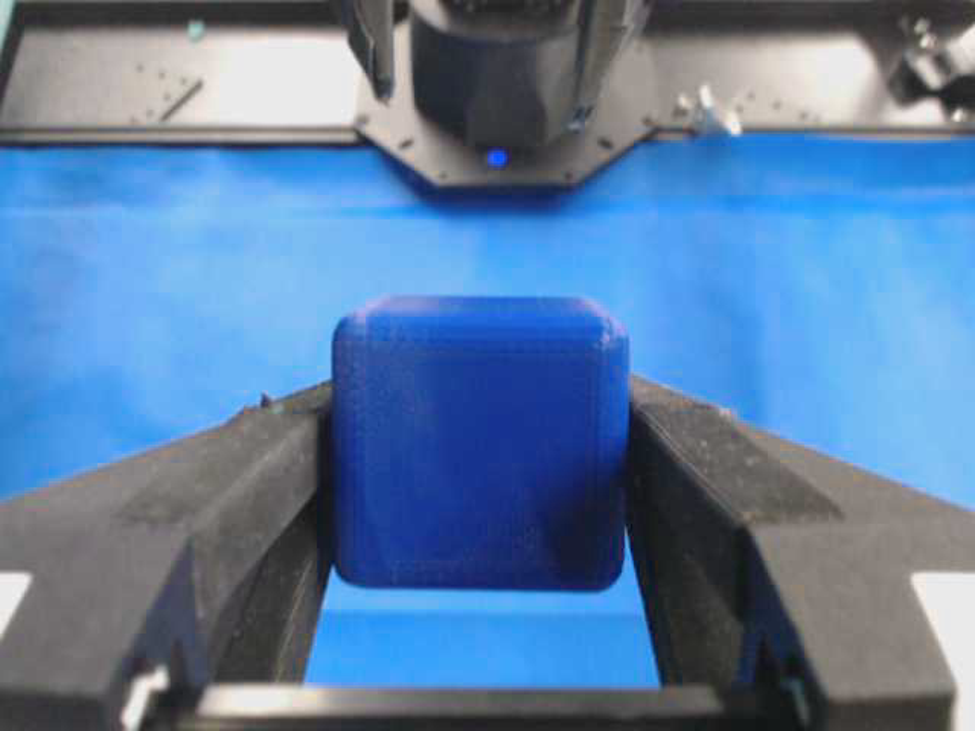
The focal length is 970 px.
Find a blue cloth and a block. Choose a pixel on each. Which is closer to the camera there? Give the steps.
Blue cloth: at (792, 291), depth ≈ 57.3 cm
Block: at (480, 442), depth ≈ 13.6 cm
Depths: 13.6 < 57.3
Closer to the camera: block
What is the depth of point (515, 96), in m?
0.591
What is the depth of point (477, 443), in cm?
13.6
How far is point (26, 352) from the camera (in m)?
0.555
